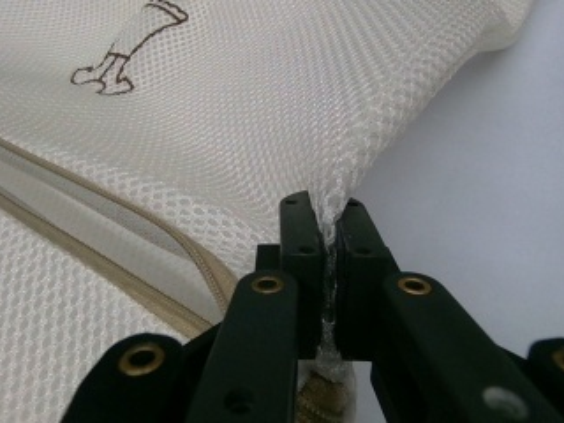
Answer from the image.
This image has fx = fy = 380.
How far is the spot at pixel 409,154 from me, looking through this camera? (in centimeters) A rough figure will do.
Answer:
19 centimeters
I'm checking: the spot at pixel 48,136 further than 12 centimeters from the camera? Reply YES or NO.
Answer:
YES
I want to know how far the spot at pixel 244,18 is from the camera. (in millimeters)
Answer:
226 millimeters
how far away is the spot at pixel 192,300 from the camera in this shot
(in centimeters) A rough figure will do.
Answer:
12 centimeters
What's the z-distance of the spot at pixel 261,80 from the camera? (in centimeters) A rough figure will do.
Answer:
19 centimeters
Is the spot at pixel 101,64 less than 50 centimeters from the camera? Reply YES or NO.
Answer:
YES
